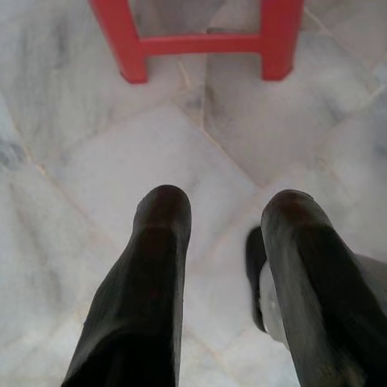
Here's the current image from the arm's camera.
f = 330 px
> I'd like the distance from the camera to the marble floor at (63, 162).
Approximately 26.5 inches
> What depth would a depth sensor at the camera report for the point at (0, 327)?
Approximately 26.6 inches
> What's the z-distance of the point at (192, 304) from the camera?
Approximately 24.7 inches
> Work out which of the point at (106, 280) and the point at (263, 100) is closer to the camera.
The point at (106, 280)
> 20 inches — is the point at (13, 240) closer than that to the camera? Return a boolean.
False
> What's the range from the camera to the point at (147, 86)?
Approximately 26.0 inches
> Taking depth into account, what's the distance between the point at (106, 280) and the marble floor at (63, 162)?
Approximately 25.9 inches
